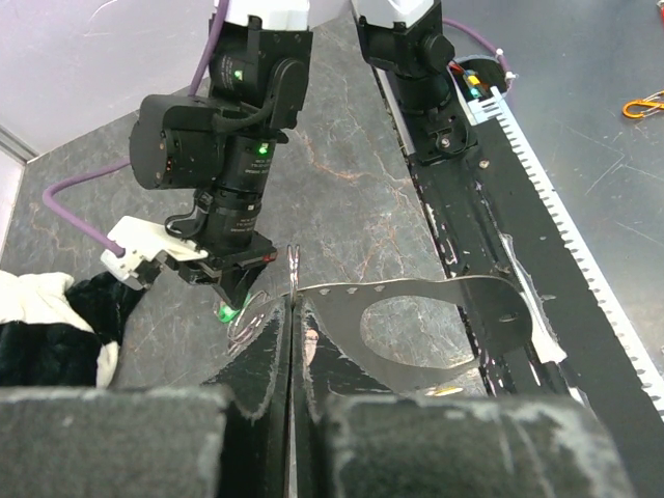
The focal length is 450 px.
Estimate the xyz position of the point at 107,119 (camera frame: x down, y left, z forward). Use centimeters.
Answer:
(-26.2, 45.6, 87.3)

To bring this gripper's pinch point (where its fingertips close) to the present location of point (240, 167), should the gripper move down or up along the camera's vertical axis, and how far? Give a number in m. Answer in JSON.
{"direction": "up", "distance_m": 0.087}

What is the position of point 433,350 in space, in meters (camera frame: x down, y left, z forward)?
(0.099, -0.098, 0.447)

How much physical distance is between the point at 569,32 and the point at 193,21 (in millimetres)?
570

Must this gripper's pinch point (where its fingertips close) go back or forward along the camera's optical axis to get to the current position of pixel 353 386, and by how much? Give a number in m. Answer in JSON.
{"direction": "back", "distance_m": 0.069}

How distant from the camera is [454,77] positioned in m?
0.603

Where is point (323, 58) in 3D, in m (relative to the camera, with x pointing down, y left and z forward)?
(-0.301, 0.015, 0.710)

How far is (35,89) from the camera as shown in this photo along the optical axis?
0.791m

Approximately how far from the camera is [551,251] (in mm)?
454

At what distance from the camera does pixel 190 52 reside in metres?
0.791

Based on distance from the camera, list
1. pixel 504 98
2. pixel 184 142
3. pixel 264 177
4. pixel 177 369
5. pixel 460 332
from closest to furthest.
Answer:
1. pixel 184 142
2. pixel 264 177
3. pixel 460 332
4. pixel 177 369
5. pixel 504 98

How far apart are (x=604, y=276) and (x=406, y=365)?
0.199 metres

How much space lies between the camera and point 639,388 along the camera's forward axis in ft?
1.243

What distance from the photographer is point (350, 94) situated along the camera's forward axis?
65.2 centimetres

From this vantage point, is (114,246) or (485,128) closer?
(114,246)

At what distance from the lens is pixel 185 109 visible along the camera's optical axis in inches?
12.46

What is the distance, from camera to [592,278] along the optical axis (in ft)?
1.414

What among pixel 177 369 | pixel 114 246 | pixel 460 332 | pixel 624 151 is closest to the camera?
pixel 114 246

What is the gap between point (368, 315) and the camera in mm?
484

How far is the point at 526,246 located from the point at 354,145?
0.255 m

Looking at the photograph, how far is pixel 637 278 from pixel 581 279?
0.044 metres

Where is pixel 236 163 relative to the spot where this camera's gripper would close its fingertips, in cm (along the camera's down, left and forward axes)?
(-9.0, 6.7, 21.9)

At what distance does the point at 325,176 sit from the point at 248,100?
0.247 metres

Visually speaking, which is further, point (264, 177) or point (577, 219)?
point (577, 219)

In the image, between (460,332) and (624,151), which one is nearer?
(460,332)

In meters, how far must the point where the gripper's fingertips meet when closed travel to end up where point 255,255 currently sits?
0.284

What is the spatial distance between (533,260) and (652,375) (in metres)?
0.132
